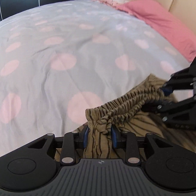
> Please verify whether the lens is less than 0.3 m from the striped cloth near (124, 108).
Yes
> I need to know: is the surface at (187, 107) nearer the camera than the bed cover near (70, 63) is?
Yes
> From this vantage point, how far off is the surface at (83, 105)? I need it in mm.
213 mm
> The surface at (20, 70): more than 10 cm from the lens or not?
Yes
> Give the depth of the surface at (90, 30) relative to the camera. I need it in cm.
40.0 cm
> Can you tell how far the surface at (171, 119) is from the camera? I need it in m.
0.121 m
